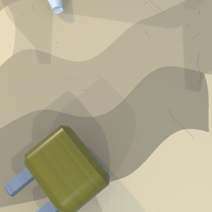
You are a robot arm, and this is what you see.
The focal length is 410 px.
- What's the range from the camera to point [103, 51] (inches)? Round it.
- 9 inches
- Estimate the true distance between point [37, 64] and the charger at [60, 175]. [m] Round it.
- 0.08 meters
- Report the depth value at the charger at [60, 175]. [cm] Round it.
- 19 centimeters
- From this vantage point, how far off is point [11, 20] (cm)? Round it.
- 26 centimeters
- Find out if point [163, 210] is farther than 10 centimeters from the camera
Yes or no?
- yes
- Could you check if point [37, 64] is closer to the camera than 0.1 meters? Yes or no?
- no
